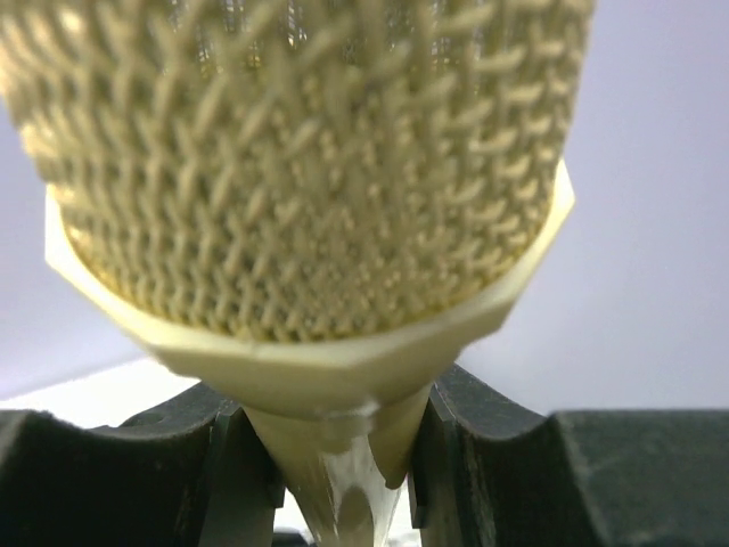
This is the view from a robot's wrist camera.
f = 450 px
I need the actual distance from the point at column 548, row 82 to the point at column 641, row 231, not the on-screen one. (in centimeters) 31.8 cm.
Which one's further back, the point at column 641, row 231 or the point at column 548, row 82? The point at column 641, row 231.
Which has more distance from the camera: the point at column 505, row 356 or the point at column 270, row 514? The point at column 505, row 356.
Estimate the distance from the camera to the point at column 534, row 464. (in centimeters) 4.2 cm.
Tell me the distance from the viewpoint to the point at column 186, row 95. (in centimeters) 4.5 cm.
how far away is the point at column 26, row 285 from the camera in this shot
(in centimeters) 58.6 cm.
